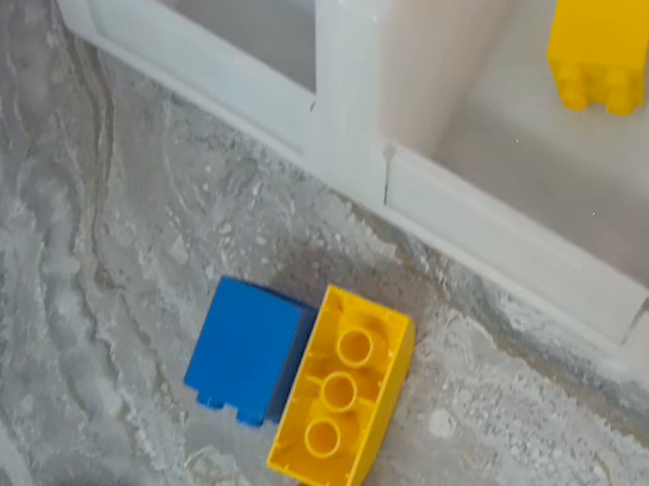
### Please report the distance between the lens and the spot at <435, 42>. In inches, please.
About 8.3 in

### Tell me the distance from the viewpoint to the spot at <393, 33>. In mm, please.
About 188 mm

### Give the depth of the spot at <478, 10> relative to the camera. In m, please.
About 0.226 m

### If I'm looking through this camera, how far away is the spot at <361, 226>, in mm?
About 260 mm

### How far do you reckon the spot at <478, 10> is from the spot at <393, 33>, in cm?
About 5.5 cm

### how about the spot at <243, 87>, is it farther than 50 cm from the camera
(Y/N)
N

